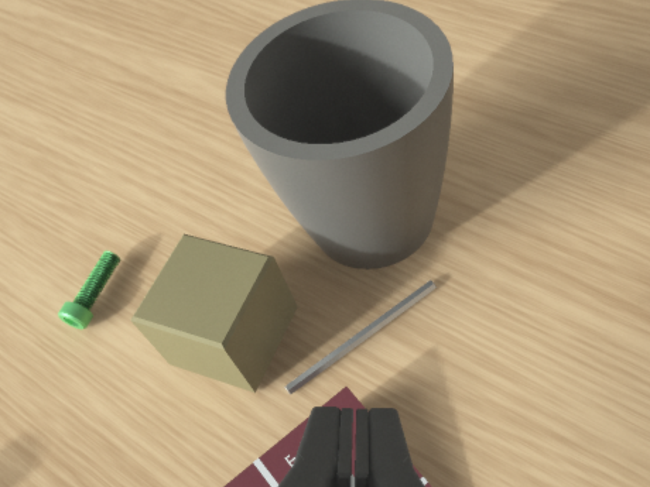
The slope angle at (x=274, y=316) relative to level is 90°.
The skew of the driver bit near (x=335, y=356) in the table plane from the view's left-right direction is 34°.
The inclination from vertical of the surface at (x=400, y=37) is 3°.
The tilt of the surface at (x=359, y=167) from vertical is 3°.
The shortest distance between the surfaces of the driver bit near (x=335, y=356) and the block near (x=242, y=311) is 0.7 cm.
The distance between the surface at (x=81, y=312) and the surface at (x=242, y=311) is 6.4 cm.
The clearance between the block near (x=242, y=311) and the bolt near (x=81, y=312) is 3.1 cm.
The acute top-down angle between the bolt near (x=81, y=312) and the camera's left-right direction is 68°.
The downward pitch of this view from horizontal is 53°.
